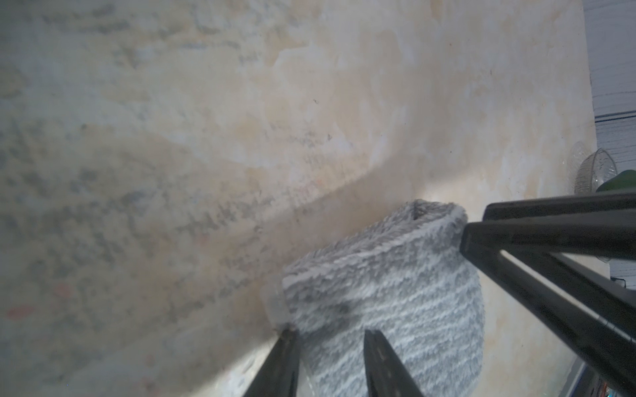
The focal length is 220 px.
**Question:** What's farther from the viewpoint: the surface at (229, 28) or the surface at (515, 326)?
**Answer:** The surface at (515, 326).

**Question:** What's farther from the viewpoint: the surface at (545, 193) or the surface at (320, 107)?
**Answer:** The surface at (545, 193).

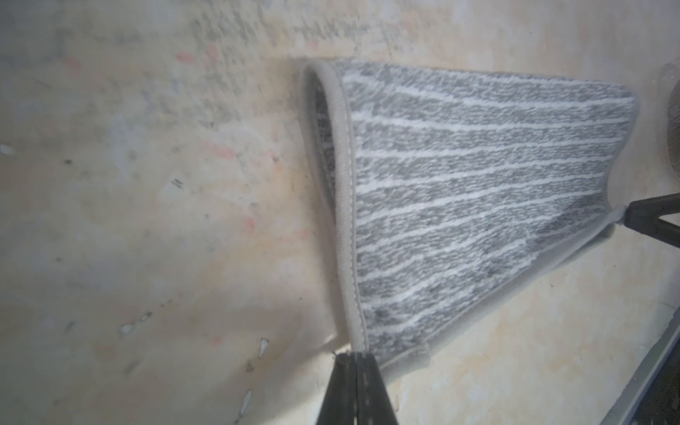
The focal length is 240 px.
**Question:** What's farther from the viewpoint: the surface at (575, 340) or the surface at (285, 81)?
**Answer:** The surface at (575, 340).

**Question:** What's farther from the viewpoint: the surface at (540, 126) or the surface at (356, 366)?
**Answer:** The surface at (540, 126).

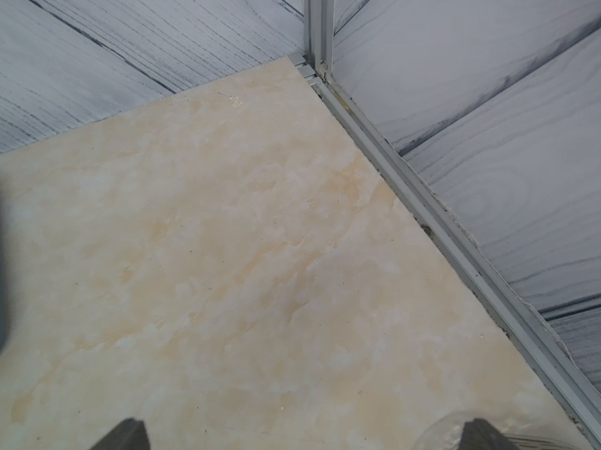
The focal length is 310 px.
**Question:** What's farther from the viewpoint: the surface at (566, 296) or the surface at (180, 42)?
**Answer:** The surface at (180, 42).

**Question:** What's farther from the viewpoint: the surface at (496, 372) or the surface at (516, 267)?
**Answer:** The surface at (516, 267).

